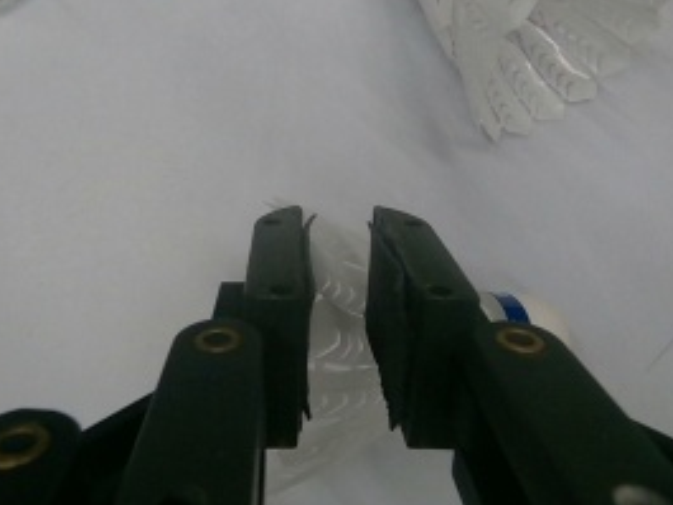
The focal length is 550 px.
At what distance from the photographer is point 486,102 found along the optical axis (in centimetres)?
17.7

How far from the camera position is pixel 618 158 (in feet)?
0.570

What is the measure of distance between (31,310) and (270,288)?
116 millimetres

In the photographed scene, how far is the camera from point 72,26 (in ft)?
0.635

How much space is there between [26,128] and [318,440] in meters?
0.142

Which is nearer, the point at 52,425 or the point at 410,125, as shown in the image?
the point at 52,425

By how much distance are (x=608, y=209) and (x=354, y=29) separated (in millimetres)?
101

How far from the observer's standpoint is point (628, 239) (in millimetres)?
166

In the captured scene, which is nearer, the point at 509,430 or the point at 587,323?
the point at 509,430

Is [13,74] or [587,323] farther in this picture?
[13,74]

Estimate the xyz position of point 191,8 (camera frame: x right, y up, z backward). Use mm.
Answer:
(-53, 89, -195)

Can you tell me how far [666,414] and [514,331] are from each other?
10.1 centimetres

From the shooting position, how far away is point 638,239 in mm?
166

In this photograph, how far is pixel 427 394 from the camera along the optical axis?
0.080 metres

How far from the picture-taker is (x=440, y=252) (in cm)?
9.4

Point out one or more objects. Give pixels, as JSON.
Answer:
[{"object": "white shuttlecock", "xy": [333, 328]}, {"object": "blue band", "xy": [511, 308]}]

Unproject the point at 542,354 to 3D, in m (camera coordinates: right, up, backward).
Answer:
(0.026, -0.013, -0.073)

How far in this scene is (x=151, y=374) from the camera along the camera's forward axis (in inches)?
6.08
